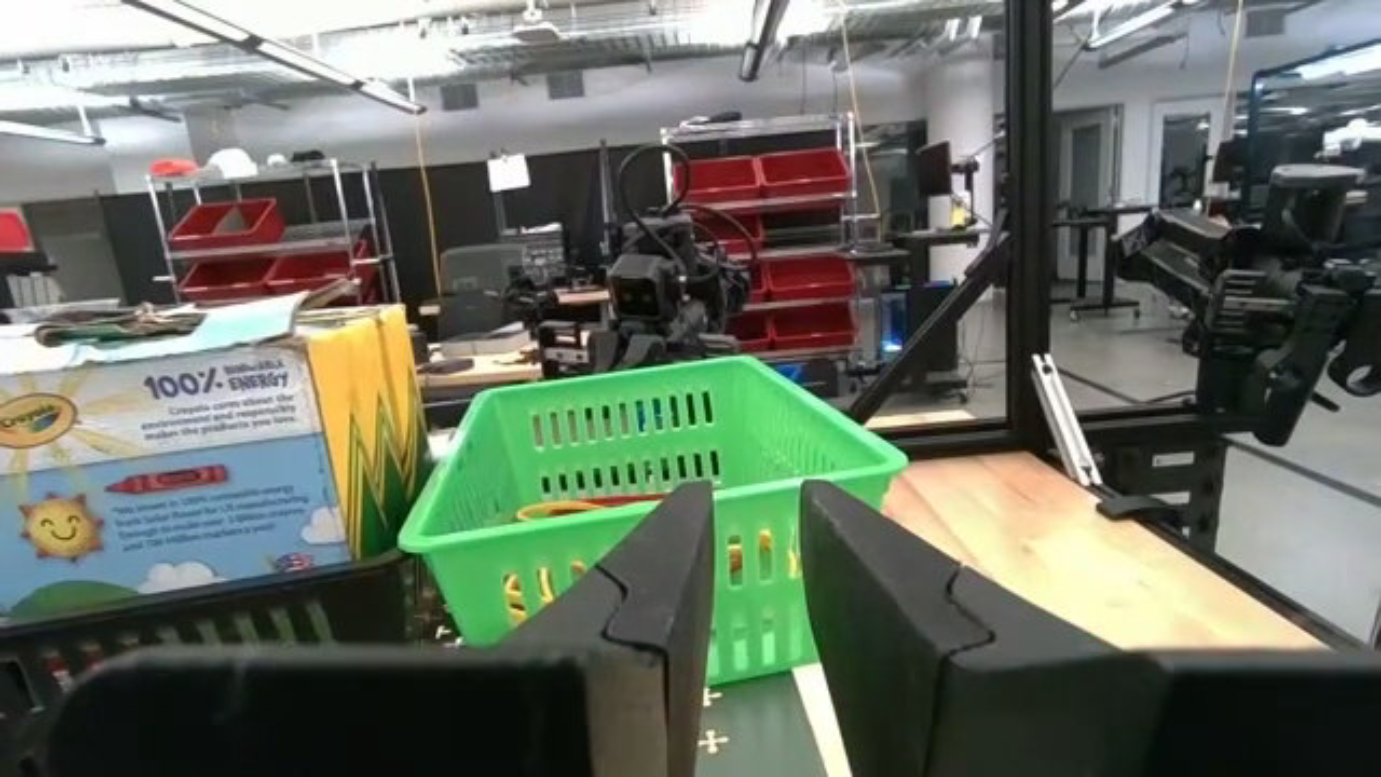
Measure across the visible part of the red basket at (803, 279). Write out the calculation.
True span ≈ 49.4 cm
Opposite edges: (767, 278), (853, 278)
Span in pixels = 853 - 767 = 86 px
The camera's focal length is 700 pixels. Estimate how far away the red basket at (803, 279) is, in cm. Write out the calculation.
Distance = focal length × true span / span in pixels = 700 × 49.4 / 86 = 402.1 cm
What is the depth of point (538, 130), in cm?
479.5
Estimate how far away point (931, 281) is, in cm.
381.8
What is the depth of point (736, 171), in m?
4.21
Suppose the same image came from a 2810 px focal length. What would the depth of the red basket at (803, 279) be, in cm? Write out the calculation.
Distance = focal length × true span / span in pixels = 2810 × 49.4 / 86 = 1614.1 cm
